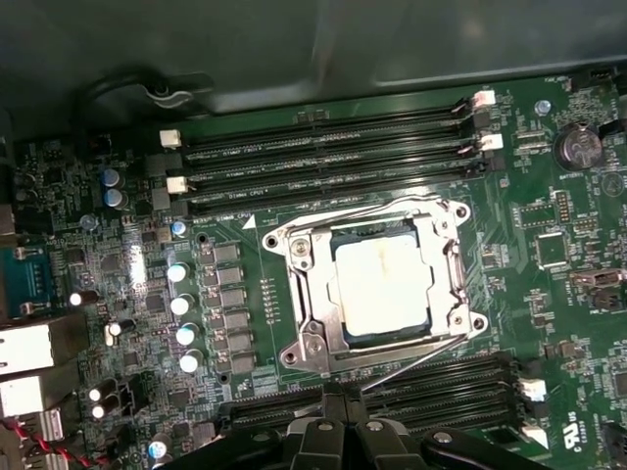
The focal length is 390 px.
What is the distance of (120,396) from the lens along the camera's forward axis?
0.165 metres

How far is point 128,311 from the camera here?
0.585 feet

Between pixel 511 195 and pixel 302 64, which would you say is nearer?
pixel 302 64

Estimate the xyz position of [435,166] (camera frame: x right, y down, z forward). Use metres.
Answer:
(0.059, -0.036, 0.189)

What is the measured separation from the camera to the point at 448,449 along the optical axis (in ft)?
0.312

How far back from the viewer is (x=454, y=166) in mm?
189

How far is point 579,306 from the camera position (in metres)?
0.196

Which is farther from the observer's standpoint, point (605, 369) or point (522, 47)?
point (605, 369)

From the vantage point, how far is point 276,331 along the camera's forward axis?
18.3cm

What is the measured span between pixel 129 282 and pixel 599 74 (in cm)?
25.4

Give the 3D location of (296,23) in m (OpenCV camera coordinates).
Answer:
(-0.006, -0.071, 0.126)

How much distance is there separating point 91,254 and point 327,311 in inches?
4.42

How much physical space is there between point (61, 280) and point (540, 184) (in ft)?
0.778

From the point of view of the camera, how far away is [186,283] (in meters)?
0.180

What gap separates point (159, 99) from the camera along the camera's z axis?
0.518ft

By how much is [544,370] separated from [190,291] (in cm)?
17.9

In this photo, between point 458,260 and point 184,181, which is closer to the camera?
point 184,181

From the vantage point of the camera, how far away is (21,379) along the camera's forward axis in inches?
5.80

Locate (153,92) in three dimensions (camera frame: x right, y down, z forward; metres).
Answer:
(-0.065, -0.060, 0.156)

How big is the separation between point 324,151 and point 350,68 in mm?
39

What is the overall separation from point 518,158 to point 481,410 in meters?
0.126
